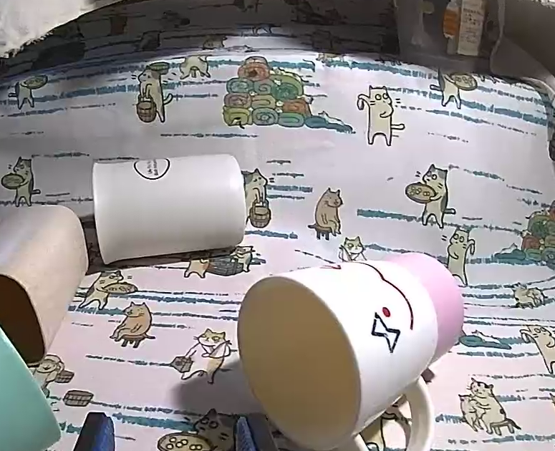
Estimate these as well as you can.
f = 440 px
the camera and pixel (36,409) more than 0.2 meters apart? no
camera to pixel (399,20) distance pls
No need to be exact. It's roughly 36 centimeters from the lens.
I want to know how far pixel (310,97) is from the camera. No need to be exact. It's 37 centimeters away.
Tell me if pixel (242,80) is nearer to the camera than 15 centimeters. no
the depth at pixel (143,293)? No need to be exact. Looks like 30 centimeters.
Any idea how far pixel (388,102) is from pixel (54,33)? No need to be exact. Around 42 centimeters, point to point.
